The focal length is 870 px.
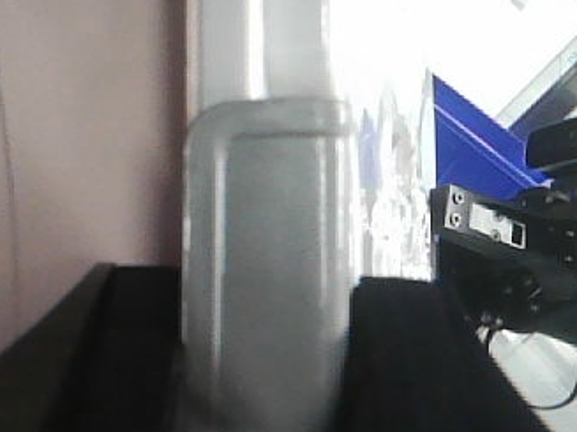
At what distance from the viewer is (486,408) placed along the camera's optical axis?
87mm

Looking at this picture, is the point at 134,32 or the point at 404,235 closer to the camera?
the point at 134,32

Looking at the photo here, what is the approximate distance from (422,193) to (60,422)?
0.199m

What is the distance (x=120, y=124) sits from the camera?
119 millimetres

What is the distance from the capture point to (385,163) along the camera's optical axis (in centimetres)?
18.0

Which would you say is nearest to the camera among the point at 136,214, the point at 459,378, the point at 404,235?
the point at 459,378

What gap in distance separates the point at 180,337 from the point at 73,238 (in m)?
0.033

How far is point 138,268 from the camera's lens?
0.108m

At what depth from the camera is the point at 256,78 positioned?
0.097 metres

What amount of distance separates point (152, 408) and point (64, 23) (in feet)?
0.206

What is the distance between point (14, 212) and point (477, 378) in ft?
0.233

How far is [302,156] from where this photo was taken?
0.305ft

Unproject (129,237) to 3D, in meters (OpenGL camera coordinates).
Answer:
(-0.022, -0.003, -0.118)

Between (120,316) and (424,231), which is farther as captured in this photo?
(424,231)

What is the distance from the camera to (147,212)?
0.117 meters

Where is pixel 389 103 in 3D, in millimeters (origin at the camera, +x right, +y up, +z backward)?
(22, 25, -193)

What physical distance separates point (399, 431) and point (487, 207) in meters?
0.385

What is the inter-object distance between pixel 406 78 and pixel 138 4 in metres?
0.124

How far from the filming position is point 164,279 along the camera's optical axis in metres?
0.105

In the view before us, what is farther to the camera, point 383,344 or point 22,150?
point 22,150

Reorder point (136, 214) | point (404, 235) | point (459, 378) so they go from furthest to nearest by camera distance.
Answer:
point (404, 235) → point (136, 214) → point (459, 378)

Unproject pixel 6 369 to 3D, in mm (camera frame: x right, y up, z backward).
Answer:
(-28, -15, -85)

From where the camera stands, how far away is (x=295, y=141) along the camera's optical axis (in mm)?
93
